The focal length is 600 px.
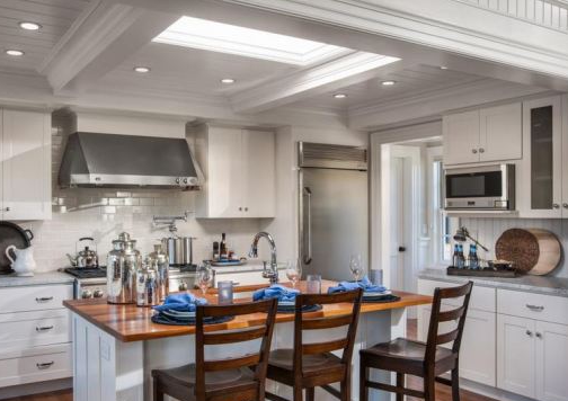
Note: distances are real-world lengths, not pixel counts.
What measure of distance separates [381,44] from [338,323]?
1.31 meters

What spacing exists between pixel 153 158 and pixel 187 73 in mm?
1050

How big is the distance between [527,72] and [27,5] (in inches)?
104

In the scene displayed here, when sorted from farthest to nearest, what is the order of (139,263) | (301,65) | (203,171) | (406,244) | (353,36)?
(406,244)
(203,171)
(301,65)
(139,263)
(353,36)

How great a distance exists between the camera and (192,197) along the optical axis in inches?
234

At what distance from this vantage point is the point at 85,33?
3.43 metres

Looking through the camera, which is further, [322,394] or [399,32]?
[322,394]

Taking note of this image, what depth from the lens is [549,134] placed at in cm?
442

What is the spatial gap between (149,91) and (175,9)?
2.84 meters

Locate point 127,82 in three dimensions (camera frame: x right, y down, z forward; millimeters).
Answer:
(-1239, -935, 4758)

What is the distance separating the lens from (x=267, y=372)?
9.73 ft

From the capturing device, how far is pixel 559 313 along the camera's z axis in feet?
13.1

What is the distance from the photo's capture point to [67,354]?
4.72m

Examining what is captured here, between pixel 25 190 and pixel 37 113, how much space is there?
0.65 metres

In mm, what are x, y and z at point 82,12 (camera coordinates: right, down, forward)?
(-1068, -996, 3178)

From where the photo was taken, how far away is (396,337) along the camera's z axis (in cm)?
365

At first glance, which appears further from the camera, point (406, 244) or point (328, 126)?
point (406, 244)

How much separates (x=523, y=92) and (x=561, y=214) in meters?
0.92

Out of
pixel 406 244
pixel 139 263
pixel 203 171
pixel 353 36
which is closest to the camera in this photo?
pixel 353 36

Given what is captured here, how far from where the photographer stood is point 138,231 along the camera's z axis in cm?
568

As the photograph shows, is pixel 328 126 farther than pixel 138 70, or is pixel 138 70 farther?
pixel 328 126

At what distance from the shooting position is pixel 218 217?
5.86 metres

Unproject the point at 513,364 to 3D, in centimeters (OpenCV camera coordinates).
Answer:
(163, 117, 429)
